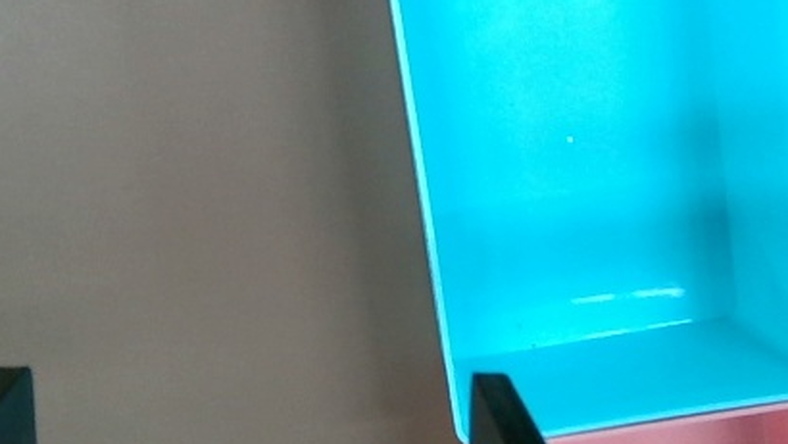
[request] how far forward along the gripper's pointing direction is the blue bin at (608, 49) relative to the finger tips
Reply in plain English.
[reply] The approach depth from the fingertips to the blue bin at (608, 49) is about 371 mm.
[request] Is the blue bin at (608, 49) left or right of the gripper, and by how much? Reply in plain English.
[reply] The lateral shift required before the jaws line up with the blue bin at (608, 49) is 227 mm right.
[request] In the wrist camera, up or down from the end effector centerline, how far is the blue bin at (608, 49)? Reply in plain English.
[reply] To bring the jaws onto the blue bin at (608, 49) vertically in the wrist view, the gripper should travel 66 mm up.
